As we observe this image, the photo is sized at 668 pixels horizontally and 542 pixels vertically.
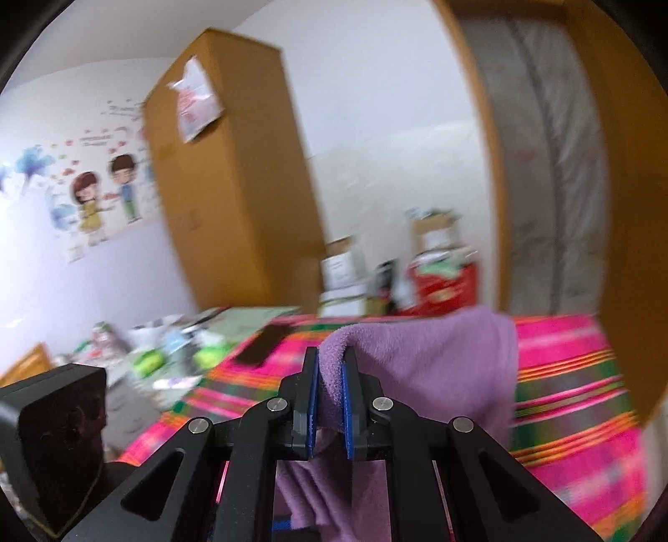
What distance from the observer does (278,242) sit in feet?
3.838

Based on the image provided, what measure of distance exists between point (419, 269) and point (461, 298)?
9.11 inches

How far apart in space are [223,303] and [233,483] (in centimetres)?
145.5

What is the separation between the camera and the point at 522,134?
0.931 meters

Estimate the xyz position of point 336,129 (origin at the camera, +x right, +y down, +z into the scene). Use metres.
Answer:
(0.019, -0.844, 1.203)

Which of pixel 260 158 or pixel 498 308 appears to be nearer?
pixel 260 158

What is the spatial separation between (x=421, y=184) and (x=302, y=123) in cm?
76.0

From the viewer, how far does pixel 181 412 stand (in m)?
0.387

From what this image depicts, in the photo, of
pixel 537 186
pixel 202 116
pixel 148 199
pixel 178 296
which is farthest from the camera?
pixel 178 296

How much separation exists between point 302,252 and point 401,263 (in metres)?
0.538

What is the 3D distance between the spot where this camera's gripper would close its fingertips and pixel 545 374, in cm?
37.0

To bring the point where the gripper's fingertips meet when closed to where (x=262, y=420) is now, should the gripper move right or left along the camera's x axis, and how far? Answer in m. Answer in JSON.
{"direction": "left", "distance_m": 0.022}

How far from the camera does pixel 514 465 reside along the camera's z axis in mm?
43

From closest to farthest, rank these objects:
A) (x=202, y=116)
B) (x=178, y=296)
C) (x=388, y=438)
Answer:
(x=388, y=438) < (x=202, y=116) < (x=178, y=296)

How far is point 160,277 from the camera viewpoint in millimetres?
1387

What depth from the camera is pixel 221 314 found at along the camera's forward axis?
1118mm

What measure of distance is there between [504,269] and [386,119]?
0.957 metres

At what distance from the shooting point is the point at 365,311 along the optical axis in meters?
1.309

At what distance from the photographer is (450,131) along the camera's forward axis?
944 millimetres

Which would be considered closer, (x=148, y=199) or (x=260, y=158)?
(x=260, y=158)

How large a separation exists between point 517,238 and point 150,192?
89.20 inches

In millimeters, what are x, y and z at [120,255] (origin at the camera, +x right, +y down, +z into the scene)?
(-1254, -181, 1135)

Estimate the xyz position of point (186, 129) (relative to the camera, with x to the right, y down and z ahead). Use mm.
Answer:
(-642, -692, 842)

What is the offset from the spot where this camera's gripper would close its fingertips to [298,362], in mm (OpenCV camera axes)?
(-67, 110, 350)

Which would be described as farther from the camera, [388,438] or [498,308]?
[498,308]

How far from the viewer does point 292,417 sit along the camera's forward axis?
7.6cm

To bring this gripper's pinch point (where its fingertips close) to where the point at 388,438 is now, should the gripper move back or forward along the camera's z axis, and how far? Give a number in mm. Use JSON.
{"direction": "back", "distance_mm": 65}
